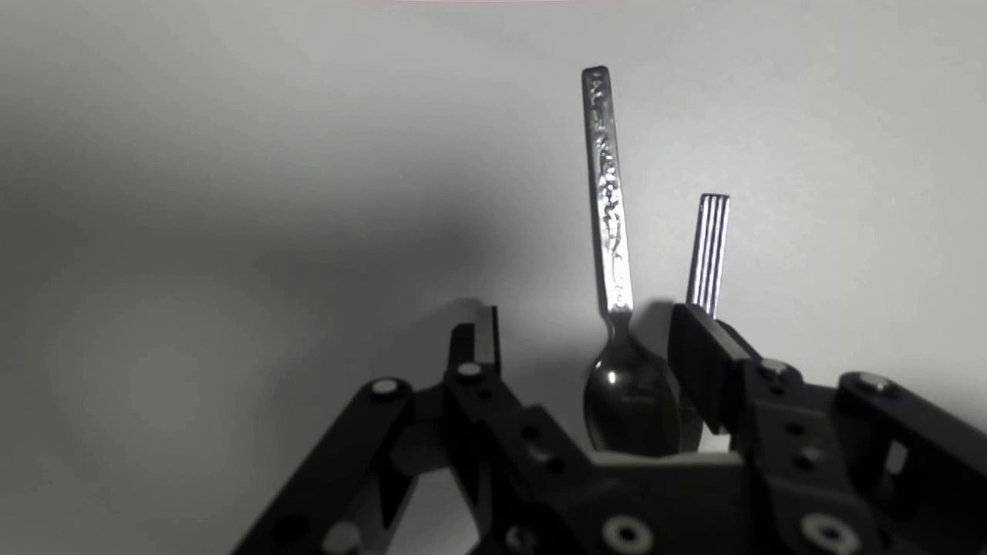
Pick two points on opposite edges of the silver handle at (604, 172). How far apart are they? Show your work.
Physical size ≈ 7.7 cm
Opposite edges: (594, 67), (619, 313)
Size in pixels = √((619 - 594)² + (313 - 67)²) = 247 px
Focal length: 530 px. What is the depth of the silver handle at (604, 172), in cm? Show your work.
Distance = focal length × physical size / size in pixels = 530 × 7.7 / 247 = 16.5 cm
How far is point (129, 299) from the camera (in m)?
0.174
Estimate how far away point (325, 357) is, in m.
0.174
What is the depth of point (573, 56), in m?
0.165
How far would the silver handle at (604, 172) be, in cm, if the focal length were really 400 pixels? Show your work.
Distance = focal length × physical size / size in pixels = 400 × 7.7 / 247 = 12.5 cm
